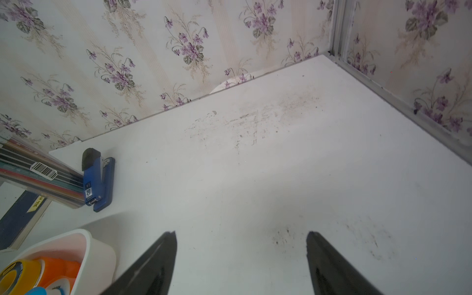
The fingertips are 16.1 centimetres off the work surface.
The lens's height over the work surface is 26.2 centimetres.
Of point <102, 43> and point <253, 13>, point <102, 43> is higher.
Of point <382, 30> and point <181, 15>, point <181, 15> is higher.
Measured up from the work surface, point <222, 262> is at 0.0 centimetres.
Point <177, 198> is 0.0 centimetres above the work surface.
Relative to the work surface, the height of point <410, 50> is 4.1 centimetres.
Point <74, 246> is 3.9 centimetres above the work surface.
